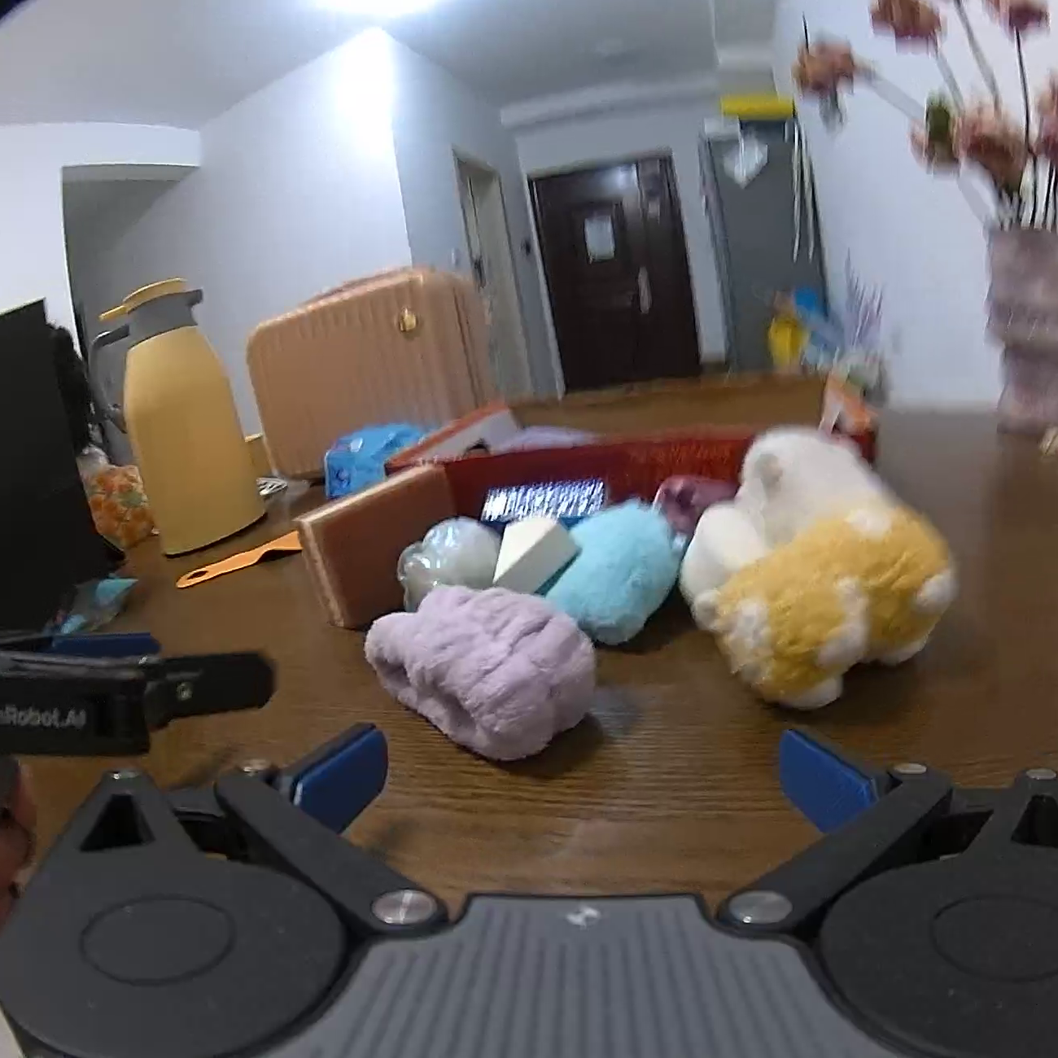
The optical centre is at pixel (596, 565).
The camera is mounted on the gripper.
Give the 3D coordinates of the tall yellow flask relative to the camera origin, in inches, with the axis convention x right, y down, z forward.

(-17.3, -7.3, 20.8)

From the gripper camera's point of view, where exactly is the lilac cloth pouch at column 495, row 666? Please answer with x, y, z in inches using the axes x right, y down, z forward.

(-1.2, 1.1, 8.2)

